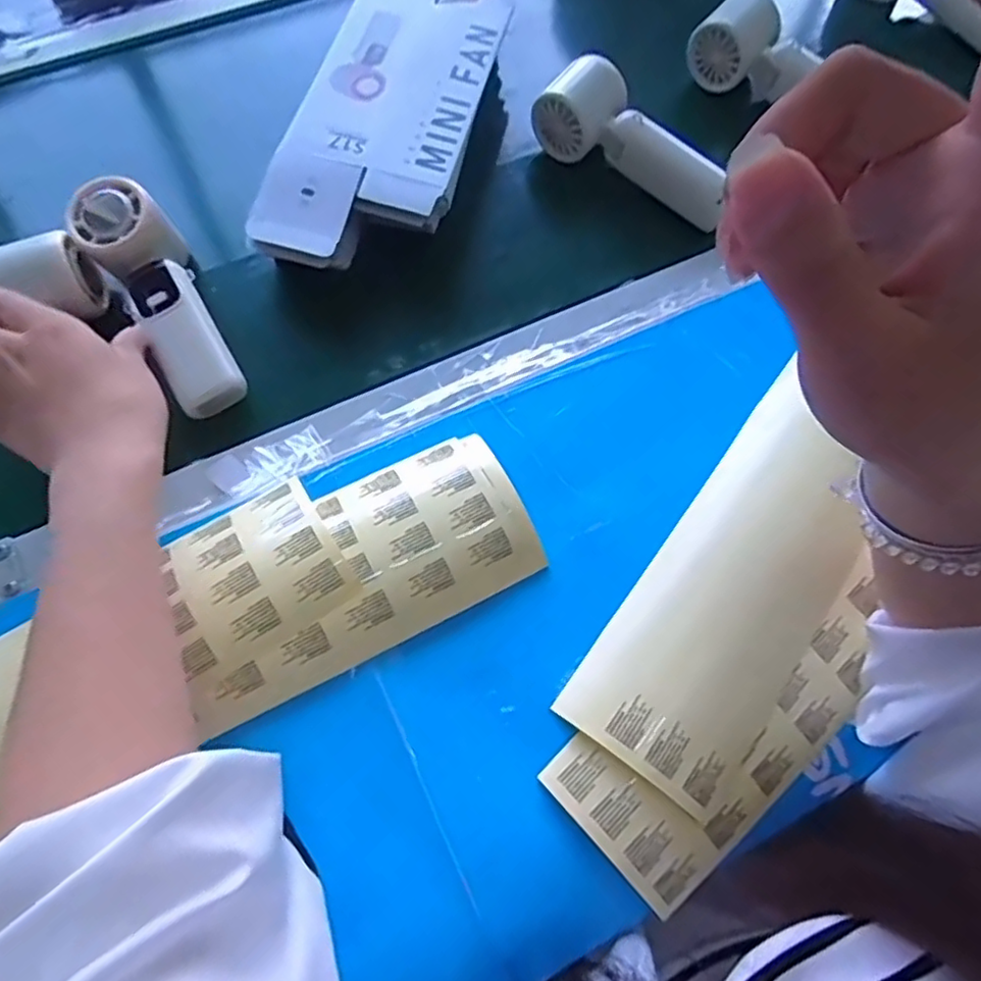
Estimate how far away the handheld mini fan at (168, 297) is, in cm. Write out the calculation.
Endpoints: (90, 180), (234, 406)
Real size: about 17.7 cm
Size in pixels = sqrt((234 - 90)^2 + (406 - 180)^2) = 268 px
Focal length: about 640 px
Depth = focal length * real size / size in pixels = 640 * 17.7 / 268 = 42.3 cm
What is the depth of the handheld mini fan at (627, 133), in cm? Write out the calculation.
Endpoints: (552, 81), (711, 232)
Real size: about 16.3 cm
Size in pixels = sqrt((711 - 552)^2 + (232 - 81)^2) = 219 px
Depth = focal length * real size / size in pixels = 640 * 16.3 / 219 = 47.6 cm
